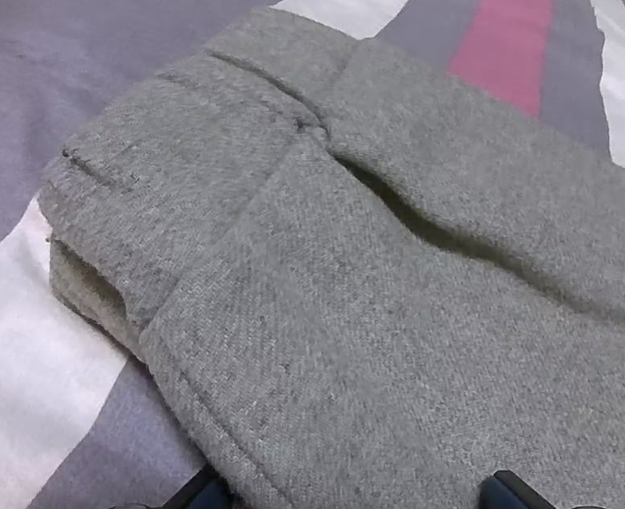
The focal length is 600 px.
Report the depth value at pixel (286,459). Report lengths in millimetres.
around 119mm
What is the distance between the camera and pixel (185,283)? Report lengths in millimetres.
around 132mm
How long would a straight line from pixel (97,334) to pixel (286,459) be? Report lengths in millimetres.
around 60mm
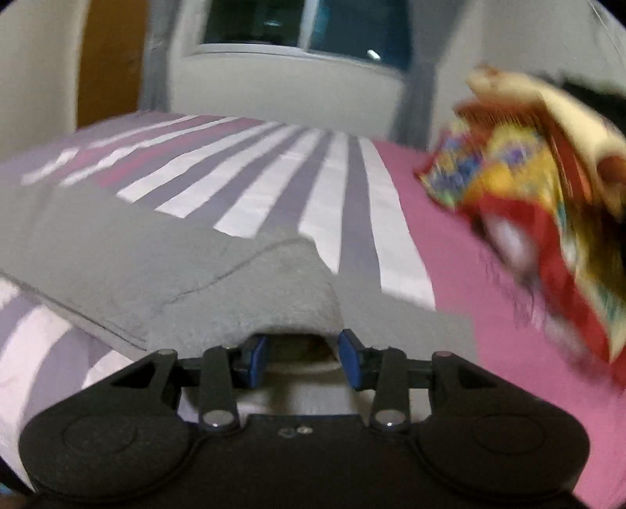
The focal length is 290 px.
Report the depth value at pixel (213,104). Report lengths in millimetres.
around 1740mm
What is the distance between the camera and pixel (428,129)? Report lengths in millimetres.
around 1719mm
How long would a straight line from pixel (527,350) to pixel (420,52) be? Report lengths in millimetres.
around 1948mm
